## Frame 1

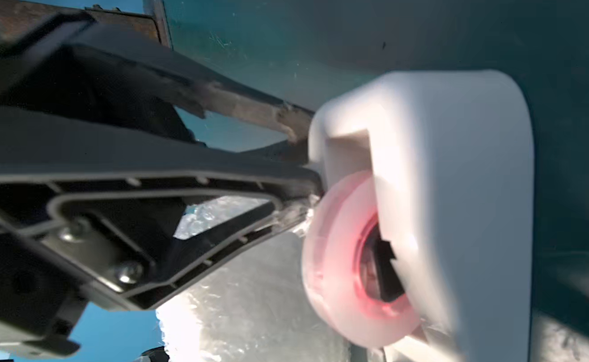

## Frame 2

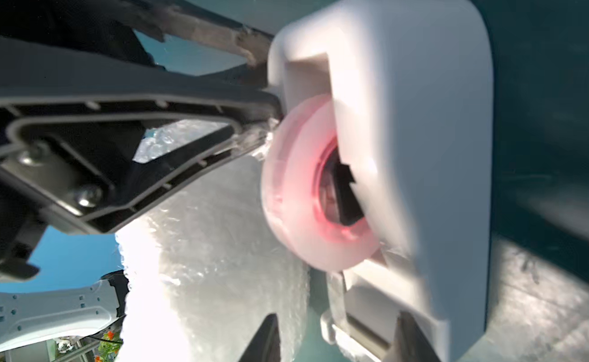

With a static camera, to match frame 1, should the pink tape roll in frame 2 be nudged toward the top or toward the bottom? Toward the bottom
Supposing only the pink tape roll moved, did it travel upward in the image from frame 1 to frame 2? Yes
